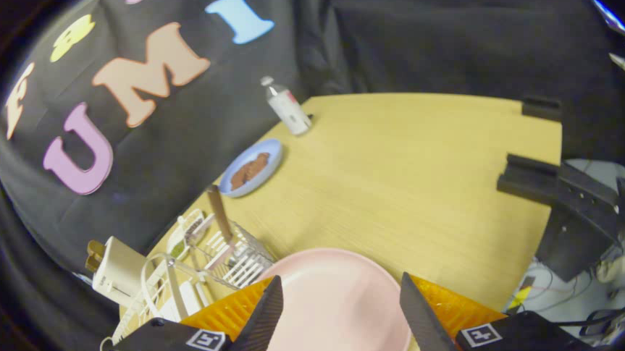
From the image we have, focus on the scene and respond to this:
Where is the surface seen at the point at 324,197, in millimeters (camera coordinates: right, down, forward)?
(19, 41, 388)

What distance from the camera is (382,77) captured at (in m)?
1.01

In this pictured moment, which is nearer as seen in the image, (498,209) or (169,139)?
(498,209)

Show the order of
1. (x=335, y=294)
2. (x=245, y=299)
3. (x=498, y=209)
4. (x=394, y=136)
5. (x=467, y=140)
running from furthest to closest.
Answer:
(x=394, y=136)
(x=467, y=140)
(x=335, y=294)
(x=498, y=209)
(x=245, y=299)

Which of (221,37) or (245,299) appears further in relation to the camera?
(221,37)

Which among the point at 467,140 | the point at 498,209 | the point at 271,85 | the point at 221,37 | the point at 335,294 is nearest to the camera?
the point at 498,209

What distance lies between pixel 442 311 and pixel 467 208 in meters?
0.17

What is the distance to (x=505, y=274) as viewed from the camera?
0.14 m

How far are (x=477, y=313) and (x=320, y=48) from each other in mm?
1112

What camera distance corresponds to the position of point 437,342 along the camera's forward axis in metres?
0.06

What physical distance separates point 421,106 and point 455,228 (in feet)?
1.05

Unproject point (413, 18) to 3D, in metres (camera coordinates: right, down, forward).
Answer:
(0.343, -0.694, 0.642)

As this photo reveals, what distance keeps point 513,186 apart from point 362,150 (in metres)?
0.28

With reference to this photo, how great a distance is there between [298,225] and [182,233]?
397mm

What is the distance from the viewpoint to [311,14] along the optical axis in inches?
32.17

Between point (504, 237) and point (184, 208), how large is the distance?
38.21 inches

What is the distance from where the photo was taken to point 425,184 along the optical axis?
0.907 ft

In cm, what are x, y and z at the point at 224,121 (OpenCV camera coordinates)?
(-33.7, -23.3, 83.6)

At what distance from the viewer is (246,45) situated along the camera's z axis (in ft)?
2.57

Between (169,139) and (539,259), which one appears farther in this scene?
(169,139)

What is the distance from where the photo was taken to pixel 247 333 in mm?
75

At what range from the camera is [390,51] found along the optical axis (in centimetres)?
85.2

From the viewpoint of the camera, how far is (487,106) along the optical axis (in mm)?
305
